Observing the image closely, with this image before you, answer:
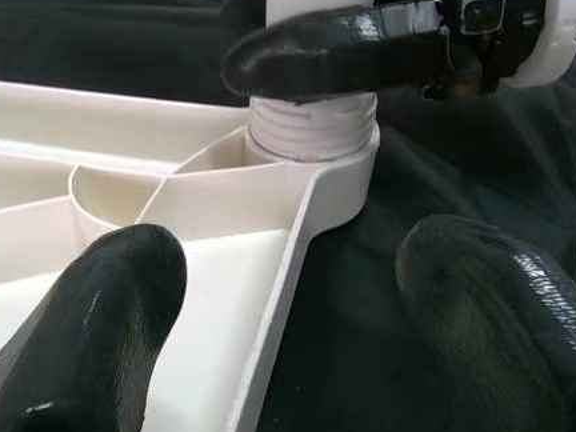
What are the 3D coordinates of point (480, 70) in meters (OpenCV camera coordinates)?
(0.061, -0.047, 0.177)

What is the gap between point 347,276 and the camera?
0.22m

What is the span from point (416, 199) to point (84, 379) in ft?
0.69

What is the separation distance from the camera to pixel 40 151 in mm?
229

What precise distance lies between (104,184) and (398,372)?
12.9cm

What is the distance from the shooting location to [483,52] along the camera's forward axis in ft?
0.57

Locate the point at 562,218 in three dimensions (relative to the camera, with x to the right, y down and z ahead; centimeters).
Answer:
(12.4, 0.1, 25.3)

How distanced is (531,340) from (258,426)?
0.404ft

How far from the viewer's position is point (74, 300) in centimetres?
6.7

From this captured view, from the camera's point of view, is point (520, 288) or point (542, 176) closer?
point (520, 288)

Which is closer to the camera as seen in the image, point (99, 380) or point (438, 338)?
point (99, 380)

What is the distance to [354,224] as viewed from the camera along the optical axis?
24.4 centimetres

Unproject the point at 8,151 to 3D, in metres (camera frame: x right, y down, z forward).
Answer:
(-0.122, -0.028, 0.226)

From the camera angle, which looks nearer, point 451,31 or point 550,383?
point 550,383

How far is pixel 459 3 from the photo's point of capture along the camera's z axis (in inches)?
6.38

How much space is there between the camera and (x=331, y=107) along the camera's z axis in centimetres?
19.0

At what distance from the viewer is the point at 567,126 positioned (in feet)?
0.99

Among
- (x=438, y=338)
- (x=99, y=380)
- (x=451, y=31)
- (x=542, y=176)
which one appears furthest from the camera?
(x=542, y=176)

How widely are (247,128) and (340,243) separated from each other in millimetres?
65

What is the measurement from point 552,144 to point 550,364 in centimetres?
25.1

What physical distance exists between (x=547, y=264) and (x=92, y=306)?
2.38 inches

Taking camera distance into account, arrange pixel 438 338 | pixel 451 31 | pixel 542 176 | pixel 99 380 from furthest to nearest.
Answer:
pixel 542 176 > pixel 451 31 > pixel 438 338 > pixel 99 380

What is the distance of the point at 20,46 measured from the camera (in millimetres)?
348
